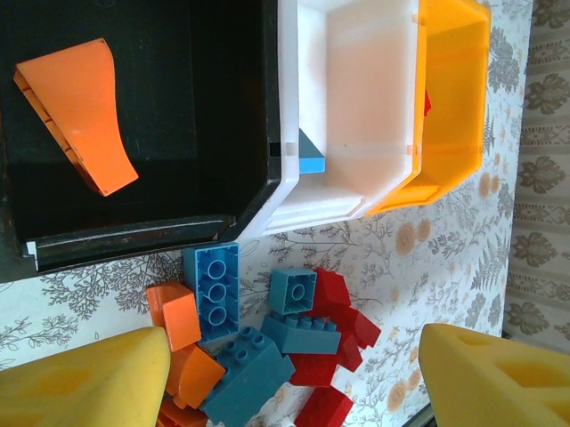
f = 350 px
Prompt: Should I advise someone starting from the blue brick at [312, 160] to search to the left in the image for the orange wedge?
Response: yes

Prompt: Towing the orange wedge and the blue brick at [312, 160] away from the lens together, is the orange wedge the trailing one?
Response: yes

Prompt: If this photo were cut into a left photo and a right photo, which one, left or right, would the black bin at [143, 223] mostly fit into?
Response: left

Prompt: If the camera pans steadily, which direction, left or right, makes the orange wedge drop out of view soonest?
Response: right

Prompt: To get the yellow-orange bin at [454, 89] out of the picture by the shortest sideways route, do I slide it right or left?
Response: right

